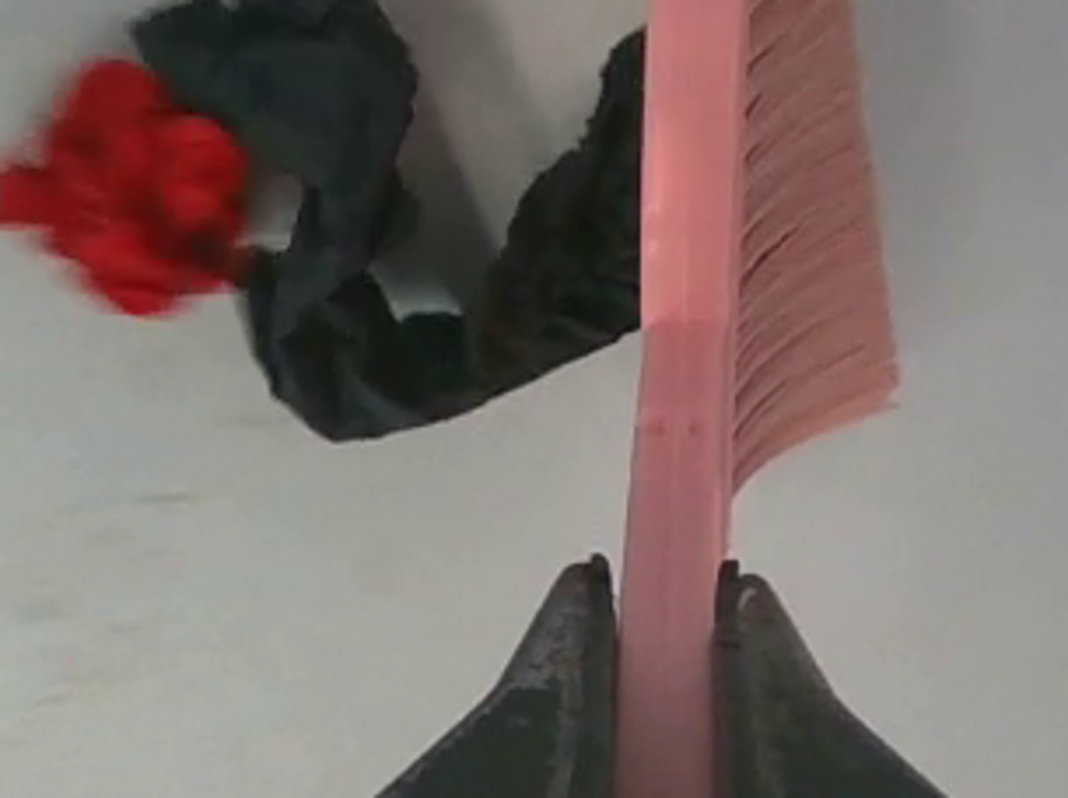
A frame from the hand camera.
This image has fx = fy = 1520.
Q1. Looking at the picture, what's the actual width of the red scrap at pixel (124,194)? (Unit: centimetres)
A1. 3.5 centimetres

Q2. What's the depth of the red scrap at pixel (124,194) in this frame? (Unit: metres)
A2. 0.205 metres

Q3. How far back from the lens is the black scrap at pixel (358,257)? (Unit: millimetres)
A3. 228 millimetres

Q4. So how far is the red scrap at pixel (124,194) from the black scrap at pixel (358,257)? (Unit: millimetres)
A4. 36 millimetres

